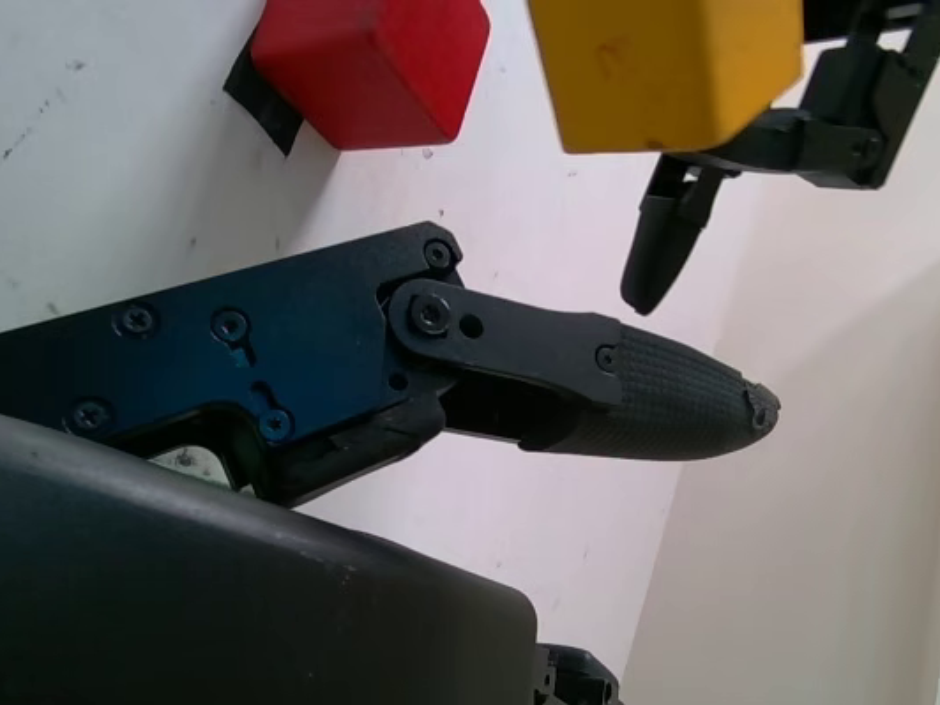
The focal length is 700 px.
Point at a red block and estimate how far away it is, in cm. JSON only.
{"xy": [380, 71], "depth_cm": 18.6}
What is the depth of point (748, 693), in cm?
68.7
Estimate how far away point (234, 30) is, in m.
0.19
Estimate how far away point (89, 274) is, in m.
0.17
